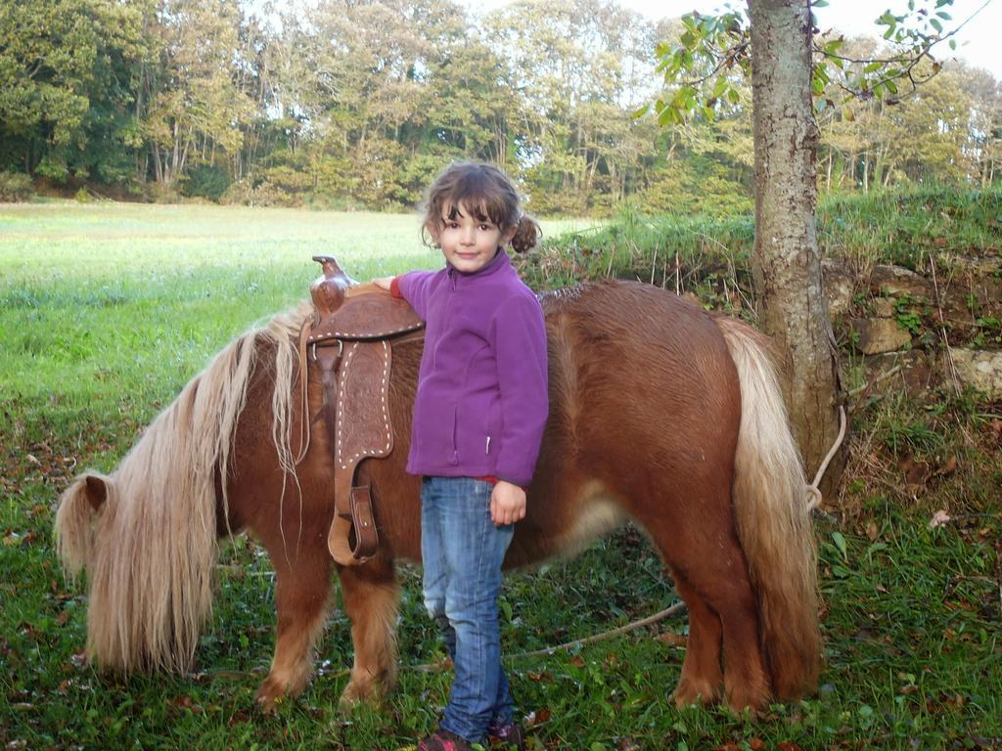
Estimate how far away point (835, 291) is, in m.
4.844
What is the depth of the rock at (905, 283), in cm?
485.5
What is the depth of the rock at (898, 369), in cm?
457.4
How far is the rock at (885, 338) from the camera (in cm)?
469.1
